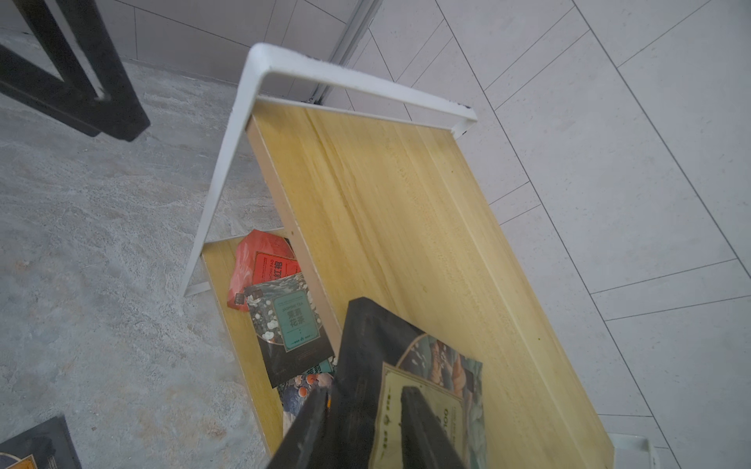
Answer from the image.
The planar move that aligns the end effector with the beige label is 3.2cm to the right and 1.1cm down.
The Euclidean distance from the gripper fingertips to the red sachet at pixel (262, 241) is 22.1cm.
In the pointing direction, the distance still to close between the jaws and the beige label is 0.6cm.
